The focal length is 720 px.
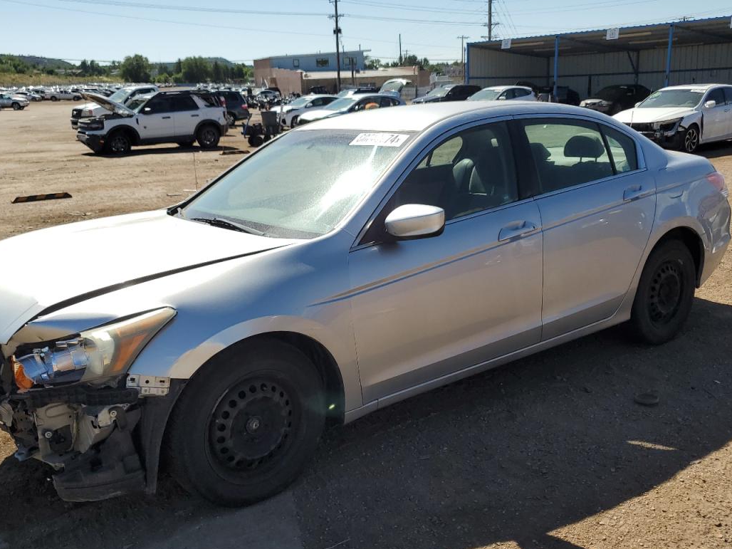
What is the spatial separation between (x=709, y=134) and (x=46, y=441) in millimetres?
17026

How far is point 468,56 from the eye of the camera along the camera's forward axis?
37.4 meters

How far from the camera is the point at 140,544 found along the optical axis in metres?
3.07

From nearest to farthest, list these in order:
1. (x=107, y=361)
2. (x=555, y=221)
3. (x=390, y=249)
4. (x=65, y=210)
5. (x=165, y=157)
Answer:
1. (x=107, y=361)
2. (x=390, y=249)
3. (x=555, y=221)
4. (x=65, y=210)
5. (x=165, y=157)

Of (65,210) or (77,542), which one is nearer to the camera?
(77,542)

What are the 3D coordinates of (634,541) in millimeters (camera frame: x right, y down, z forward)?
(1137, 1131, 3046)

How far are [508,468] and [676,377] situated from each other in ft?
5.53

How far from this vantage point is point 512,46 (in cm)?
3710

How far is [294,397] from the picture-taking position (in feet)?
11.0

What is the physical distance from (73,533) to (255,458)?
88 centimetres

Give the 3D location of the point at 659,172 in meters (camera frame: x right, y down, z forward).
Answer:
(1.98, -0.69, 4.96)

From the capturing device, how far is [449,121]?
13.4ft

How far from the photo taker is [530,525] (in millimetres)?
3159

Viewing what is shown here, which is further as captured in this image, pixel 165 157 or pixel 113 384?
pixel 165 157

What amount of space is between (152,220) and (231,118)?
27481 mm

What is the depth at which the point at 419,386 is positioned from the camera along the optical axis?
3.80 meters

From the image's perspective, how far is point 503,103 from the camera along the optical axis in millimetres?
4549

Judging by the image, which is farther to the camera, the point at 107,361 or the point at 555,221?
the point at 555,221

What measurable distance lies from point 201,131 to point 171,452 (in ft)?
69.0

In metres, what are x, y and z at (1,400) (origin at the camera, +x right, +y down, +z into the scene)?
(-1.54, 0.53, 2.95)

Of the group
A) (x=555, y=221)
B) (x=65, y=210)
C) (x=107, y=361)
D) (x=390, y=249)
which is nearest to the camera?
(x=107, y=361)

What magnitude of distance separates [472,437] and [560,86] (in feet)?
138

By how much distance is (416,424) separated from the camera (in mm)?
4135
